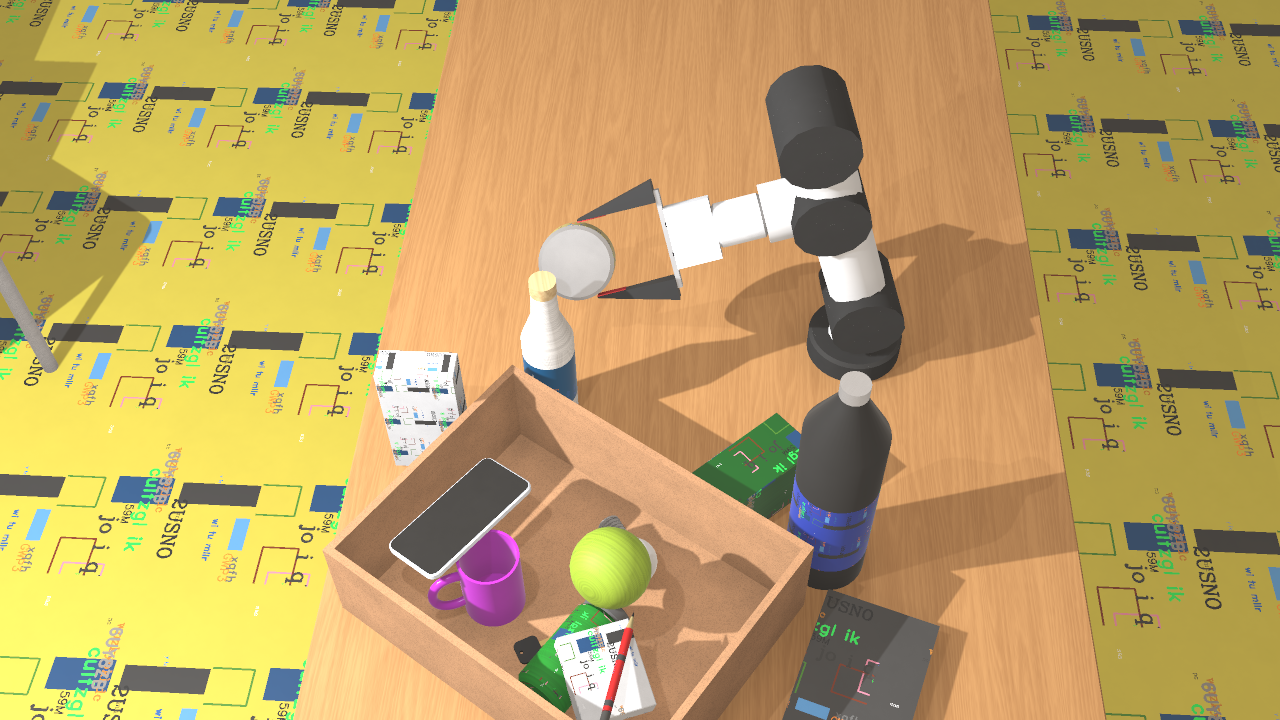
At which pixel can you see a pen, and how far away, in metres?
(617, 670), 1.341 metres

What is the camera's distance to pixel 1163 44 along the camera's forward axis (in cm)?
326.6

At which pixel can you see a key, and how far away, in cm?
(528,648), 145.2 cm

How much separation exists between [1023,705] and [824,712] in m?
0.21

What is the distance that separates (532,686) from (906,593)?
423 mm

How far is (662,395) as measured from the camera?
1.67 metres

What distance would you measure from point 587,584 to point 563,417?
0.752 feet

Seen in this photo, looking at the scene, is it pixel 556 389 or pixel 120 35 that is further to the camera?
pixel 120 35

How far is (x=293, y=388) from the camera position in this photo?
2632mm

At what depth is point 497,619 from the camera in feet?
4.79

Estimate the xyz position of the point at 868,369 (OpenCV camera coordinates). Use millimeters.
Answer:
(275, 11, 1656)

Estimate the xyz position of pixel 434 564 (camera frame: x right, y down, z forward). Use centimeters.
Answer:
(-21.0, 20.9, 140.6)

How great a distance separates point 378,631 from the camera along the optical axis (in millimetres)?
1464

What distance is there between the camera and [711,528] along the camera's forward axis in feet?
4.88

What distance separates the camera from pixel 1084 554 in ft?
7.85

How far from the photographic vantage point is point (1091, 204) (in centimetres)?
293.1

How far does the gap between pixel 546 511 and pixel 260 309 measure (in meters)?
1.39

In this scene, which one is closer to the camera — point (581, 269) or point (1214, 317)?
point (581, 269)

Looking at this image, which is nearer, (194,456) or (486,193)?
(486,193)
